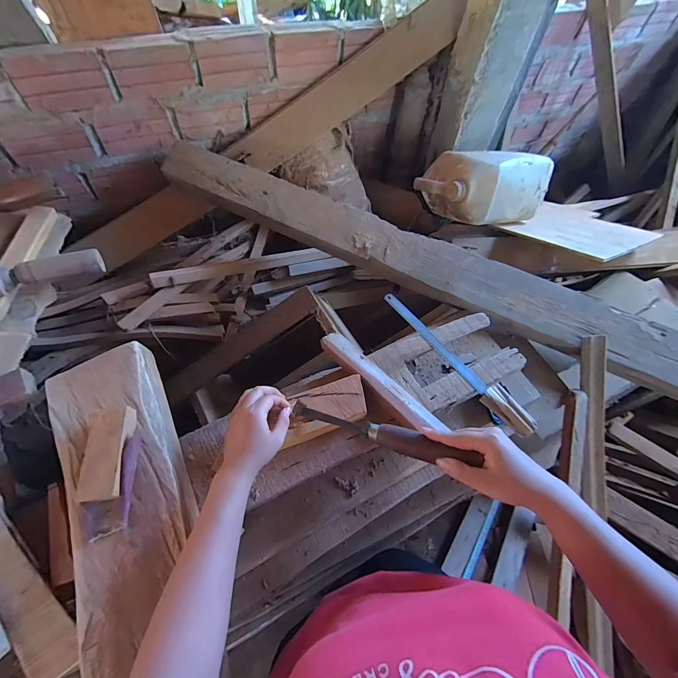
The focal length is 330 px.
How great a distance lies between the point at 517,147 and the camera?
58.26 inches

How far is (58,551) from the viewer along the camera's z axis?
1.404 ft

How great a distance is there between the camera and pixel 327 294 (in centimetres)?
102.2

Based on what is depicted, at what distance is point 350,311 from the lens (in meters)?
1.23

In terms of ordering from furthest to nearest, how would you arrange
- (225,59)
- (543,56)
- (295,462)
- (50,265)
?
(543,56) > (225,59) > (50,265) > (295,462)

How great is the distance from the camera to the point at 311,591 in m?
0.73

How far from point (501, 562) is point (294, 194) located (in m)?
1.34

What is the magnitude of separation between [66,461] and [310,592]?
1.889 ft

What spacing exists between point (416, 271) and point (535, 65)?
1.09 meters

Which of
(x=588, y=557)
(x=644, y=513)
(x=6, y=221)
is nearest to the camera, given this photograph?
(x=588, y=557)

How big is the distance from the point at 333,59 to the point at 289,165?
0.952 ft

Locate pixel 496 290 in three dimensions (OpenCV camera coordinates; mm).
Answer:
(346, -107, 724)

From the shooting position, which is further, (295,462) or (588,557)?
(295,462)

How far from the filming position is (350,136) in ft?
3.34

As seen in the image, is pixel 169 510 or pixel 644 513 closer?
pixel 169 510

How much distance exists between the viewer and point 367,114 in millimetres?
1044

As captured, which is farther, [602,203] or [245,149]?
[602,203]

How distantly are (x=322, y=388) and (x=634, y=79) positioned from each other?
6.770ft

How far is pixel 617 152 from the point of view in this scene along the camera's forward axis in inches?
56.23

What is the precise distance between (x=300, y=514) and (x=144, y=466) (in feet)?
0.88

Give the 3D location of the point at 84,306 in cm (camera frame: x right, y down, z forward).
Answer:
(-67.3, -8.5, 87.1)

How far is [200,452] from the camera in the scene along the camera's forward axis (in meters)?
0.51

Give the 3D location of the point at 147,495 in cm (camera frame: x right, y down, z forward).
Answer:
(-24.1, 19.7, 41.6)
